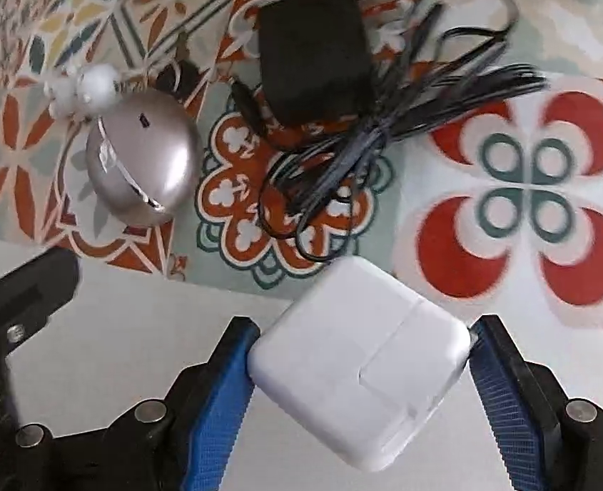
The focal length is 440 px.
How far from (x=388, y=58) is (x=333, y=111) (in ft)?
0.123

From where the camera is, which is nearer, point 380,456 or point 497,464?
point 380,456

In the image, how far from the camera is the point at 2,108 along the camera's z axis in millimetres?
245

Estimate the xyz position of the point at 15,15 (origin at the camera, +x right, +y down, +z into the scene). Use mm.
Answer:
(-248, -180, 272)

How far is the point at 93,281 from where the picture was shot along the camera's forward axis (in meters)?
0.190

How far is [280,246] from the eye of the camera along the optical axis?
0.540 feet

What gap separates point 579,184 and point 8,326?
0.189m

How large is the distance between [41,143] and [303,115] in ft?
0.553

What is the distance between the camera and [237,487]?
0.155 metres

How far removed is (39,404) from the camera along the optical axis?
0.191 m

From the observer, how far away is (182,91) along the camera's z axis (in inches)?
7.42

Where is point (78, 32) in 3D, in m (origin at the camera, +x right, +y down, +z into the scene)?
(-0.148, -0.130, 0.232)

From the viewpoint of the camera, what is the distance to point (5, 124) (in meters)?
0.239

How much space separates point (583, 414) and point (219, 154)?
0.524ft

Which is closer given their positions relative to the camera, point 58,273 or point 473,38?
point 58,273

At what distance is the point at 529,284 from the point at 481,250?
0.068 ft

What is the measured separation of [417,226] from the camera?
15.1 centimetres

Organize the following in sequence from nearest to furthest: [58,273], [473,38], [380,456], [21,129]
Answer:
[380,456], [58,273], [473,38], [21,129]

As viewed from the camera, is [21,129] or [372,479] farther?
[21,129]

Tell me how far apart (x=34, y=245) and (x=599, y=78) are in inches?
11.08

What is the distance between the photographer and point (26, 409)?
194 millimetres

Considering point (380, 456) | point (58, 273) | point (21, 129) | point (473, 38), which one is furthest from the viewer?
point (21, 129)

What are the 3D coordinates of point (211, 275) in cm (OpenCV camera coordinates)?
(-3.6, 1.2, 17.1)
